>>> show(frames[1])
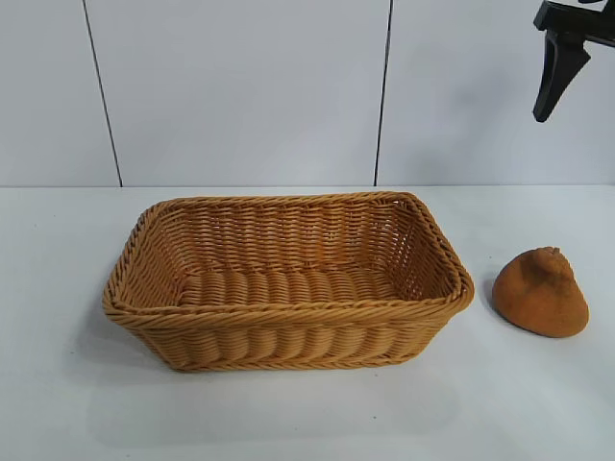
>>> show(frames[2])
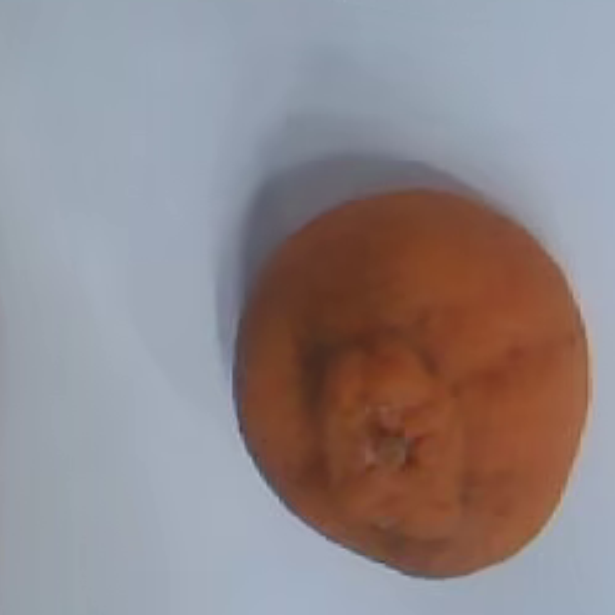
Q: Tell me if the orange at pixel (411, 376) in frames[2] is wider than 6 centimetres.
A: yep
